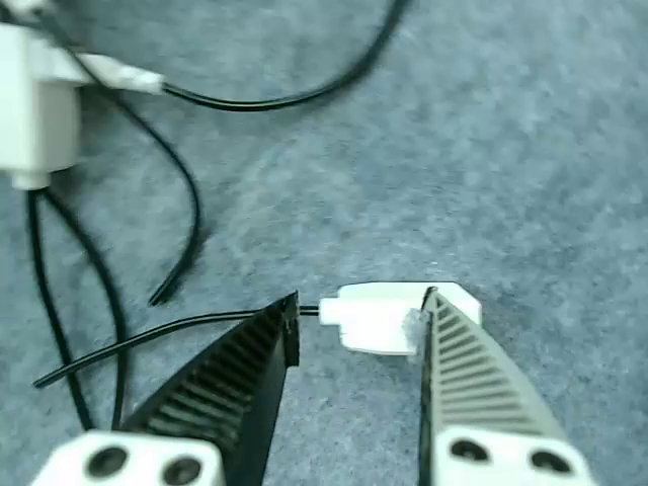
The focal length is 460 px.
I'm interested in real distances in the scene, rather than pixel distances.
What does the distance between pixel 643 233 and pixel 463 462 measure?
149 mm

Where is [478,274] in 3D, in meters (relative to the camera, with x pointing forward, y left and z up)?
(0.181, -0.061, -0.012)

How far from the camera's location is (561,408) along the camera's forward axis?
0.196 m

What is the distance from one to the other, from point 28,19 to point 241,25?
77mm

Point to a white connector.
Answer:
(385, 320)

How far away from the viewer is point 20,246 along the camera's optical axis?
0.629 feet

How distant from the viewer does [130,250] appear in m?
0.188

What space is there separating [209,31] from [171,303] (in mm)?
108

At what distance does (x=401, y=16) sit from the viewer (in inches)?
6.30

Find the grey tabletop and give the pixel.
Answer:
(527, 152)

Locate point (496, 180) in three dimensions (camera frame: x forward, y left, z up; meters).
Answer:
(0.172, -0.065, 0.023)

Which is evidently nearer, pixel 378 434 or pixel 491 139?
pixel 491 139

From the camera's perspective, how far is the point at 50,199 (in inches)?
7.13

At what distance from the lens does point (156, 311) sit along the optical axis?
0.639 feet

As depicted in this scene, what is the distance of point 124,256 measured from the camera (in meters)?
0.189

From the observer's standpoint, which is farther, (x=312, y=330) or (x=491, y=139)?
(x=312, y=330)

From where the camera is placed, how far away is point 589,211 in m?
0.174

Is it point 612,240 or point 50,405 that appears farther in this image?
point 50,405
